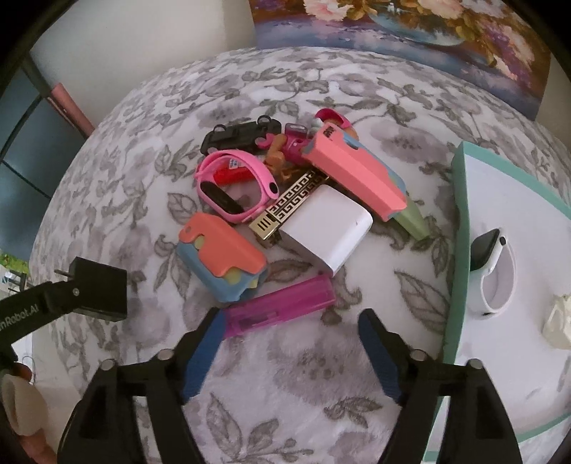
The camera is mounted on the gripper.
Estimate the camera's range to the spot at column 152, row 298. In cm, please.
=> 15.7
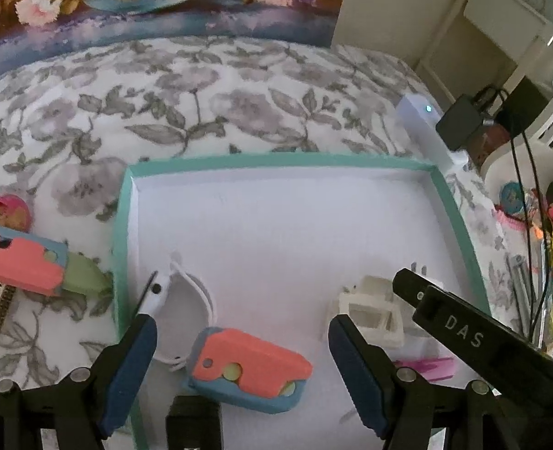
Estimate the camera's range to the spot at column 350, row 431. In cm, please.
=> 15.7
